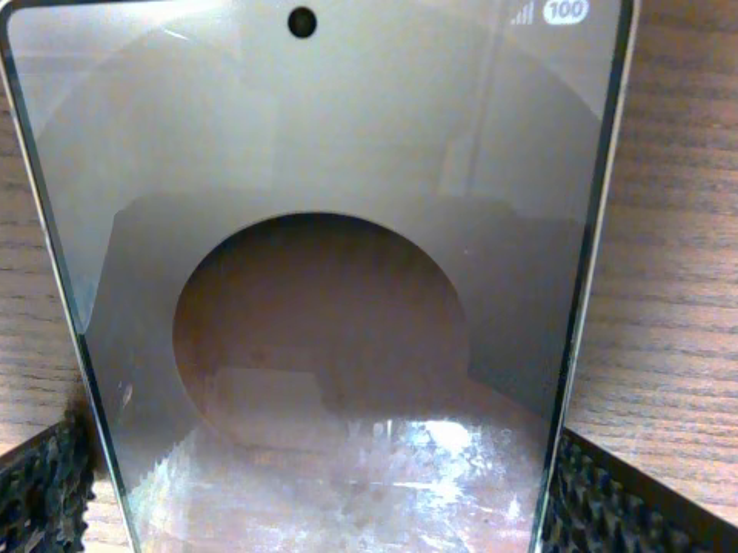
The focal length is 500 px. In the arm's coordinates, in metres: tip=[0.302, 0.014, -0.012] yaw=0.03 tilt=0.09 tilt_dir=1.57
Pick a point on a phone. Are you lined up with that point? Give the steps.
Phone: pixel (317, 163)
Going straight down, the gripper lands at: (318, 454)
Offset right in the picture ≈ 0.000 m
Offset up in the picture ≈ 0.056 m
Picture right, in the arm's axes = (cos(yaw), sin(yaw)) = (cos(0.03), sin(0.03)) = (1.000, 0.030)
Picture up, in the arm's axes = (-sin(yaw), cos(yaw)) = (-0.030, 1.000)
Move = offset right * picture right + offset up * picture up = 0.000 * (1.000, 0.030) + 0.056 * (-0.030, 1.000) = (-0.002, 0.056) m
Goal = tip + move = (0.302, 0.014) + (-0.002, 0.056) = (0.300, 0.070) m
Length of the move = sqrt((-0.002)^2 + 0.056^2) = 0.056 m
Lined up (within 0.02 m)? 0.056 >= 0.02, so no
